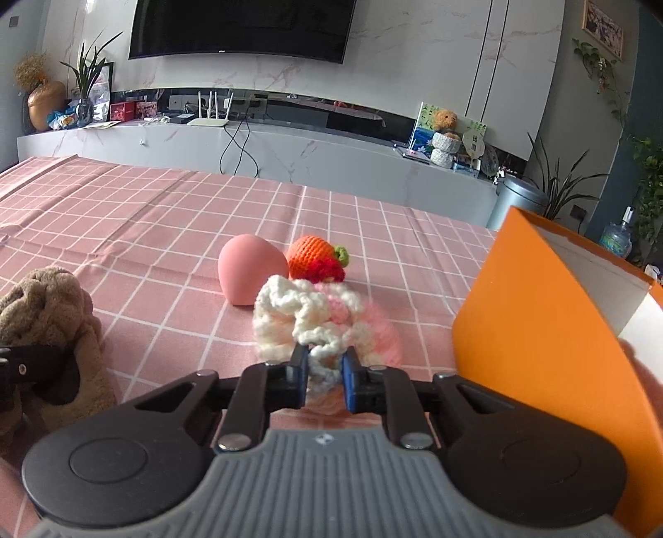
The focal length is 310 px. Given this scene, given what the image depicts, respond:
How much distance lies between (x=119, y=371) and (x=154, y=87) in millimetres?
1900

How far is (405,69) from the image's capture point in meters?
1.282

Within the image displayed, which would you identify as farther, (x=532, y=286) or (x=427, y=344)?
(x=427, y=344)

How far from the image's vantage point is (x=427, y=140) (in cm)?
145.9

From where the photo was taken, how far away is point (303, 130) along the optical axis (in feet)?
4.727

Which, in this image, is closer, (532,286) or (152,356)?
(532,286)

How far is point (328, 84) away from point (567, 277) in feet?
5.244

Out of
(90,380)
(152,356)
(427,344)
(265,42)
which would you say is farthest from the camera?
(265,42)

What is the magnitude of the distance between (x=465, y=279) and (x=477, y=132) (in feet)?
4.857

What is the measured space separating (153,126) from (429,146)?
1.438m

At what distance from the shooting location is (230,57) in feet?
4.185

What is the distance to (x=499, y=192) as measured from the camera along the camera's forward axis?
4.255 feet

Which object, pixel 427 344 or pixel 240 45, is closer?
pixel 427 344

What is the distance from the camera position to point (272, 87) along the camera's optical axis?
1.379 m

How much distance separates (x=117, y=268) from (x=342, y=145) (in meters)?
1.262

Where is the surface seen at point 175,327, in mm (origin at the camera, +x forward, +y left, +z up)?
(195, 104, -33)

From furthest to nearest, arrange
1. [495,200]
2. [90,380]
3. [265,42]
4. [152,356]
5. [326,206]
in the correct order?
[495,200], [265,42], [326,206], [152,356], [90,380]

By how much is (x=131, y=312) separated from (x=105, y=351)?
0.039m

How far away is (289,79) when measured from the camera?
53.34 inches

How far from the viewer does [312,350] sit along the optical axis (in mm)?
128

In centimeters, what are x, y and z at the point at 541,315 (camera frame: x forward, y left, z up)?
(12.6, -10.5, -1.8)

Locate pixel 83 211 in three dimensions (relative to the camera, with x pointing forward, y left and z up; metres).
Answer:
(0.297, 0.307, 0.085)

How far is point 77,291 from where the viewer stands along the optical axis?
0.139 metres
